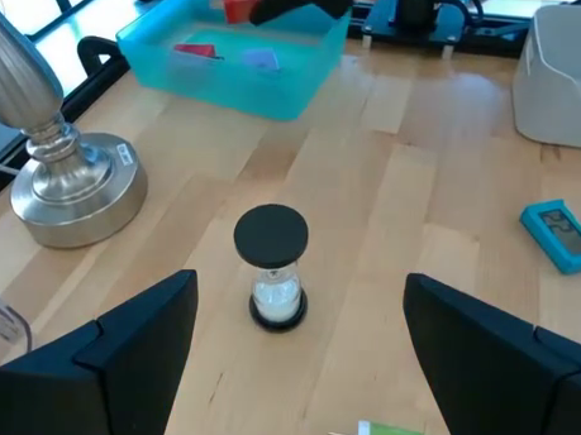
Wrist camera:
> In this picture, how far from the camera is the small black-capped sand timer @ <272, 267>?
0.243 m
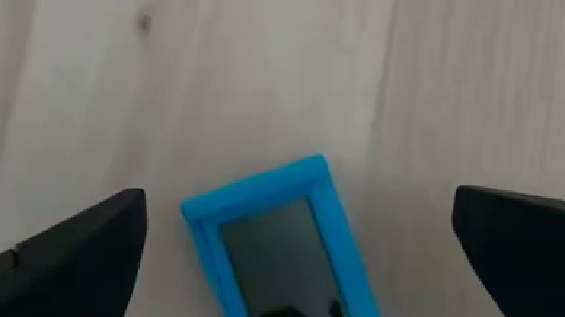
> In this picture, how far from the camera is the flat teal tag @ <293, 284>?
0.110 m
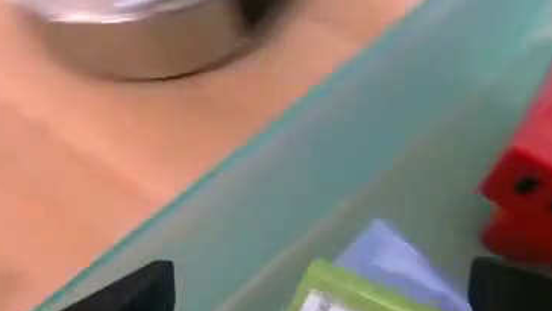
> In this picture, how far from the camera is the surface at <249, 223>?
0.166 m
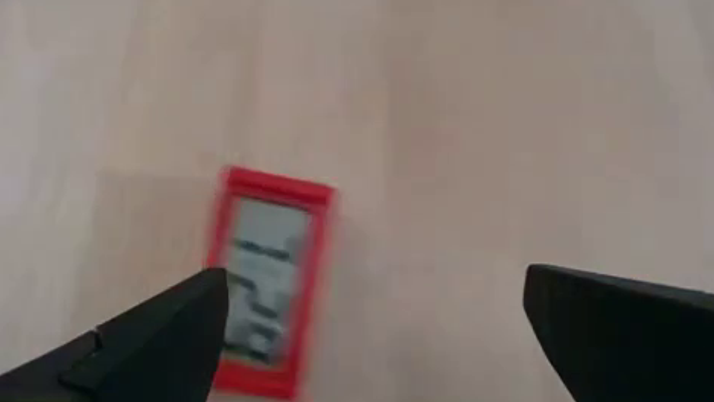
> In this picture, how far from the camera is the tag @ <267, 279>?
0.140 m
